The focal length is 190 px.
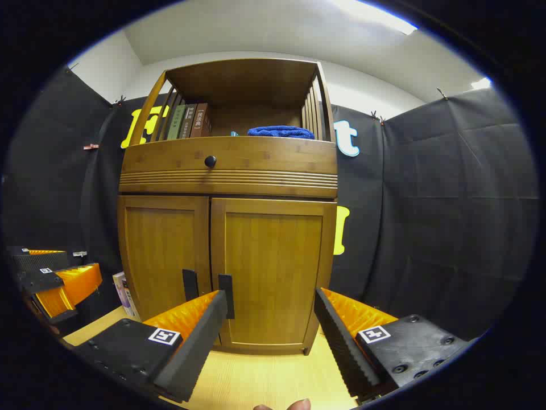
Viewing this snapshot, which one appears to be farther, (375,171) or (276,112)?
(375,171)

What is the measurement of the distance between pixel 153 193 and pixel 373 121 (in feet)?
4.852

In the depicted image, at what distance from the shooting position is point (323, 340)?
0.512 m

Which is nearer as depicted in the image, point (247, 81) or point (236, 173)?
point (236, 173)

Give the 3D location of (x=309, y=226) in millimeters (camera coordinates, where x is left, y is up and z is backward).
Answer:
(-76, -51, -375)

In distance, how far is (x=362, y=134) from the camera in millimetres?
1072

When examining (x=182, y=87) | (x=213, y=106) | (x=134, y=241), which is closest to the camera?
(x=134, y=241)

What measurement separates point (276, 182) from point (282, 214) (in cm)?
7.8

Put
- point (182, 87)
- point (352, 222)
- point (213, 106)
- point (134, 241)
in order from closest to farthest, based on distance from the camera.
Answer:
point (134, 241) → point (182, 87) → point (213, 106) → point (352, 222)

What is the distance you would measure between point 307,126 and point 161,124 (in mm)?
608

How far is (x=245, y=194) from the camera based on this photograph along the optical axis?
1.234 feet

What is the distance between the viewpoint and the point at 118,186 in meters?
0.674

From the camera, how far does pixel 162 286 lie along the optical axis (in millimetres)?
357

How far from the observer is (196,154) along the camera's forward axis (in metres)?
0.368

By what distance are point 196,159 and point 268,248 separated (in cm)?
27.1

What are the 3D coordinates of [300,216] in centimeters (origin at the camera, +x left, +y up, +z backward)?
(-5.6, -2.6, -37.4)

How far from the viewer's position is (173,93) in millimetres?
599

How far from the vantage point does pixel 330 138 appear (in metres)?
0.414

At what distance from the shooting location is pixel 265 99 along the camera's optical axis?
0.746 m

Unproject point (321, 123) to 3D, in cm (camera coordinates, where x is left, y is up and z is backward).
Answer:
(-17.3, 32.8, -57.0)

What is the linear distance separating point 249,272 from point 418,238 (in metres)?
0.951

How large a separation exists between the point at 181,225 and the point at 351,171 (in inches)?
39.53

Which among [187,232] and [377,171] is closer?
[187,232]
